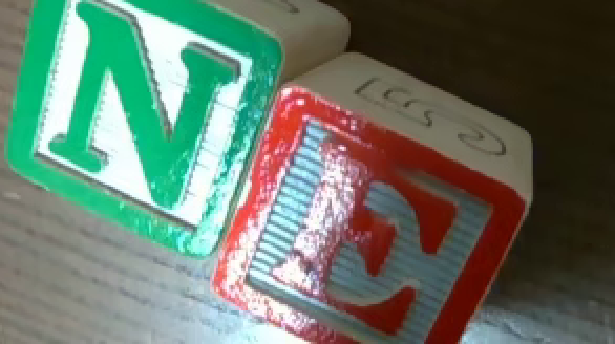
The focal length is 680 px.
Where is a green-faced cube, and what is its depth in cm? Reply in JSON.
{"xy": [168, 36], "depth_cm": 7.5}
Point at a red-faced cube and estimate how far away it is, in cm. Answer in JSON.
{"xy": [389, 191], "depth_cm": 7.5}
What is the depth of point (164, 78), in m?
0.076
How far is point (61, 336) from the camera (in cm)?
12.9
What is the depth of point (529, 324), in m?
0.109
